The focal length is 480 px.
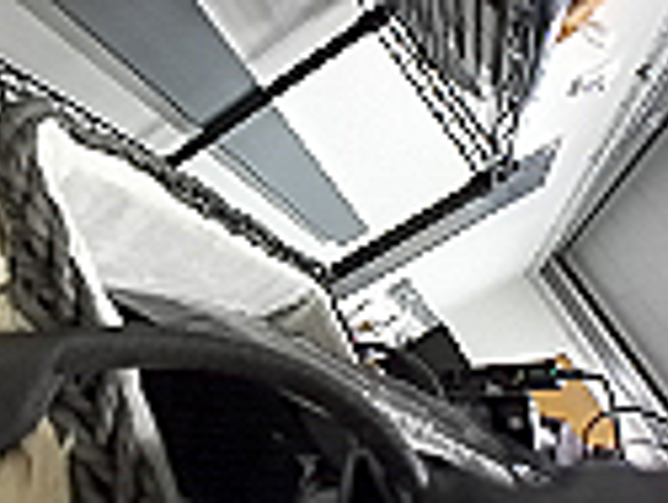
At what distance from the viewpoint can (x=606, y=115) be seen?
1.91 metres

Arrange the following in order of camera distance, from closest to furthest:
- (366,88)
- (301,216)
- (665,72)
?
(366,88) < (301,216) < (665,72)

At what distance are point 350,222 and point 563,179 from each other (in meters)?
1.50

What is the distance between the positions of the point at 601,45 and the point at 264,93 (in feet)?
3.45

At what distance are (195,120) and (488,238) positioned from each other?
7.492ft

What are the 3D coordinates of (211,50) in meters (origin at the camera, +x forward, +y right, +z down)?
(0.681, -0.176, -0.287)

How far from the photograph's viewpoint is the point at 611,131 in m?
2.10

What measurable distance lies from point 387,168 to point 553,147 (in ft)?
3.15

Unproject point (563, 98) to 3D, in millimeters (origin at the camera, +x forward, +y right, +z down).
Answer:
(1553, 710, -473)

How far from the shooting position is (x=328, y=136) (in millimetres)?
1042

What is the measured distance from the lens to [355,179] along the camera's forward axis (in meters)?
1.26

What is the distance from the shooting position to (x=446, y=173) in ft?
5.01

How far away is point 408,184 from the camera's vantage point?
4.752 feet

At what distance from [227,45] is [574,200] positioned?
8.803ft

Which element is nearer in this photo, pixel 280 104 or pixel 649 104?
pixel 280 104

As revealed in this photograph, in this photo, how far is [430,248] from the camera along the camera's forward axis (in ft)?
7.63

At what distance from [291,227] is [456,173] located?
57.7 centimetres

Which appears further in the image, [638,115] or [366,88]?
[638,115]

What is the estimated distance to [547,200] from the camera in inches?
105.79

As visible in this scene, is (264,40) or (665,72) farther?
(665,72)

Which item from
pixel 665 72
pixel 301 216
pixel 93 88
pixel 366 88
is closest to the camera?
pixel 93 88

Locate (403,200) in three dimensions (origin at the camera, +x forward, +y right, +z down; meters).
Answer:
(1.534, 0.216, -0.159)

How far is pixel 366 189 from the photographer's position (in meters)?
1.35
